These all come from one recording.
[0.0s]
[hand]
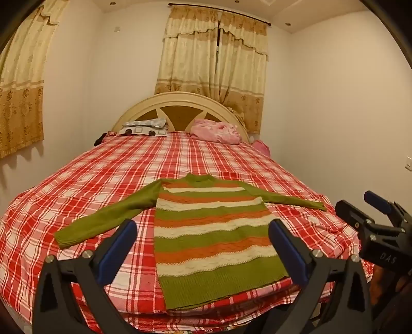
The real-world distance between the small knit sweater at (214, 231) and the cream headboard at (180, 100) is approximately 1.83m.
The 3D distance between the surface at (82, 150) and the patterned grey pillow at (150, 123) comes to 1.19m.
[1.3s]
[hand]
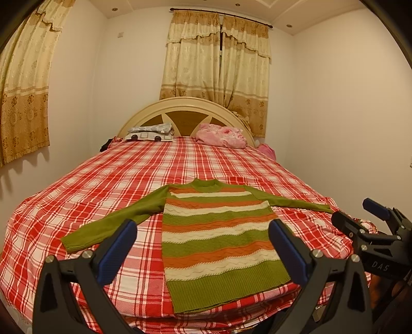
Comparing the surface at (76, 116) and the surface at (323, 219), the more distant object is the surface at (76, 116).
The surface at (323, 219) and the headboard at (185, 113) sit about 1.87m from each other.
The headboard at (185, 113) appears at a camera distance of 1.91m.
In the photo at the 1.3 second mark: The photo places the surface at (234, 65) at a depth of 1.71m.
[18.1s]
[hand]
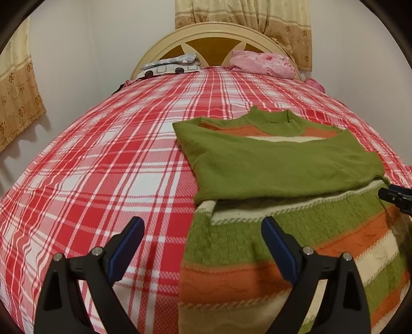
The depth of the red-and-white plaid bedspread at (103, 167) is 0.24m.
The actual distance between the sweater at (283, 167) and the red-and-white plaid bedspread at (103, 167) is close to 0.28m.
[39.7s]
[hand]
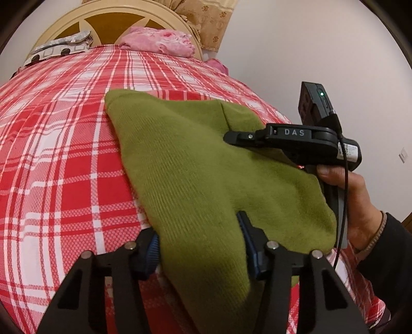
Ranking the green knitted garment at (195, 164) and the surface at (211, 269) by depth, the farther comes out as the green knitted garment at (195, 164).
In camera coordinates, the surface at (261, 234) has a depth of 0.09m.
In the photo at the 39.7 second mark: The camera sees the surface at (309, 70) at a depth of 0.94m.
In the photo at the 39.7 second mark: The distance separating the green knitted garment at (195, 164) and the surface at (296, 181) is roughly 0.11m.
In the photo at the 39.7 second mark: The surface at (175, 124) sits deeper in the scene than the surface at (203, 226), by 0.05m.
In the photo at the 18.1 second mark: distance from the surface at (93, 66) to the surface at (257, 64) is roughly 1.86m
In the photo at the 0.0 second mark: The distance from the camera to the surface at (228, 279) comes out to 0.29m.
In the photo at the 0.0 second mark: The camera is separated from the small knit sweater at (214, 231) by 0.42m.
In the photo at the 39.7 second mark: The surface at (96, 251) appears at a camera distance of 0.09m.
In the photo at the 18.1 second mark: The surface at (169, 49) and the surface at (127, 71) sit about 0.57m from each other.
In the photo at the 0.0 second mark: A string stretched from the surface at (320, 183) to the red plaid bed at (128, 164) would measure 1.92m.
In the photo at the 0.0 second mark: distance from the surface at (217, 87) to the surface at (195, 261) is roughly 2.04m
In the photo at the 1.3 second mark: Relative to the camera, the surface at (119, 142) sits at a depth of 1.72m.
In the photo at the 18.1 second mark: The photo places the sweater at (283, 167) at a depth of 0.18m.
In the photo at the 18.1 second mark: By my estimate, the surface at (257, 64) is 0.96m from the camera.
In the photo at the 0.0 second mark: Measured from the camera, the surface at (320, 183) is 1.46m away.
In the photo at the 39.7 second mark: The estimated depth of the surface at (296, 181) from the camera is 0.15m.
